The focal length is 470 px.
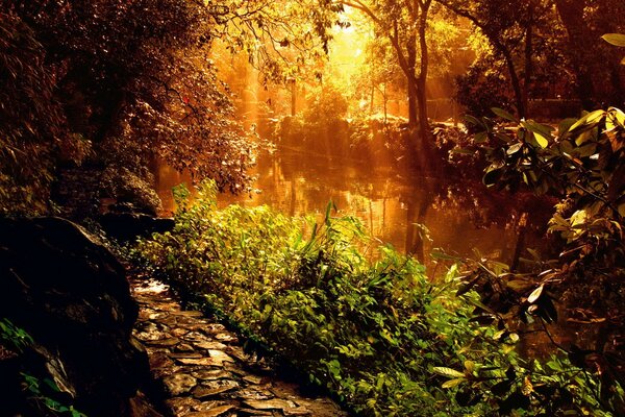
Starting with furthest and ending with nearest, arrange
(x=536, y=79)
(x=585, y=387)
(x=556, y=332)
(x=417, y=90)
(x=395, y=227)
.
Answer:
(x=417, y=90) → (x=536, y=79) → (x=395, y=227) → (x=556, y=332) → (x=585, y=387)

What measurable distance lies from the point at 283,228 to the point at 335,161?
30.6m

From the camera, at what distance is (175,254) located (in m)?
7.99

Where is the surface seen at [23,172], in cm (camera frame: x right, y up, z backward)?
(-299, 37, -487)

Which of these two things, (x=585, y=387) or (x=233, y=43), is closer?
(x=585, y=387)

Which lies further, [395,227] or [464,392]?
[395,227]

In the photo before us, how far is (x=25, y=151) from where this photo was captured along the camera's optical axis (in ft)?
16.6

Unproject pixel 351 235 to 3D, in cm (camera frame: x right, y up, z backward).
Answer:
(54, -37, -648)

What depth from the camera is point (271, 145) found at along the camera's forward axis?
14.1 m

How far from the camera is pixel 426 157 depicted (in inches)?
1104

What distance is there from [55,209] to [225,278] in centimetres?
430

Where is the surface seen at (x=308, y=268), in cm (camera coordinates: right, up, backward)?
(-5, -76, -598)

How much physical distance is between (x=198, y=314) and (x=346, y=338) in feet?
8.22

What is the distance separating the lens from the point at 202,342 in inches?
229

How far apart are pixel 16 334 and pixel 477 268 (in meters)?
2.38

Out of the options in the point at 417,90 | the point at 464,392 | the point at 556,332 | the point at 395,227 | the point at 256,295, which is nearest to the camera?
the point at 464,392

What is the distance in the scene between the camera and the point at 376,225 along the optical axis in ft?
56.5

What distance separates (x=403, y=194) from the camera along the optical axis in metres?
23.6

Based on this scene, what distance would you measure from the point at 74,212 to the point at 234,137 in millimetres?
4454

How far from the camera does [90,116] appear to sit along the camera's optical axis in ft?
46.3

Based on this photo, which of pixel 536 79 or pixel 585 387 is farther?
pixel 536 79

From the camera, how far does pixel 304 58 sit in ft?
32.4

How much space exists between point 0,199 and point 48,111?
1480mm
